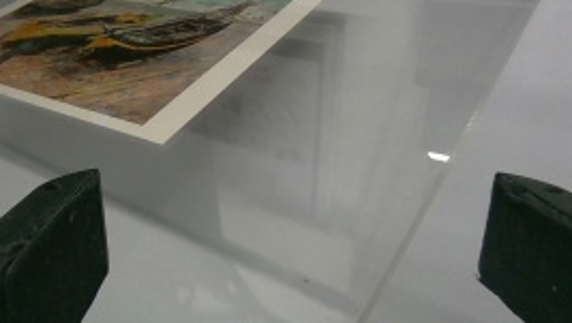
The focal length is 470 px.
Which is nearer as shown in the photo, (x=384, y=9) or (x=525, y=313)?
(x=525, y=313)

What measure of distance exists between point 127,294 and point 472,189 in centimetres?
12.7

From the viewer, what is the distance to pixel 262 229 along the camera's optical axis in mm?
170

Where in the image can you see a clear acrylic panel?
(356, 101)

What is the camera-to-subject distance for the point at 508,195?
3.48 inches

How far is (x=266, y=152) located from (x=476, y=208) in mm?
80

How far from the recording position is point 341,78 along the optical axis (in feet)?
0.675

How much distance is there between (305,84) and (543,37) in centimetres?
9.6

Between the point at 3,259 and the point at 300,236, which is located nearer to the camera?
the point at 3,259

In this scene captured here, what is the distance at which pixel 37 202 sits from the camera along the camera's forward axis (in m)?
0.077

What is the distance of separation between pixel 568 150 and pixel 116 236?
0.549ft

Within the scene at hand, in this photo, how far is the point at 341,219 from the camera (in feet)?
0.543

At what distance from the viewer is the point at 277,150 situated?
0.626ft

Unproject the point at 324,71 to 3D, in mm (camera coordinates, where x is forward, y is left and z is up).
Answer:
(211, -17, 40)

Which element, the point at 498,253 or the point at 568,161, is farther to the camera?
the point at 568,161

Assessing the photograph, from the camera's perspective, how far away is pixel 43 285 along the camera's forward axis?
0.222 ft

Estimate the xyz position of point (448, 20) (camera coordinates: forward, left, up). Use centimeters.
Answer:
(21.1, -7.1, 6.2)

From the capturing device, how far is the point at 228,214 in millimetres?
178
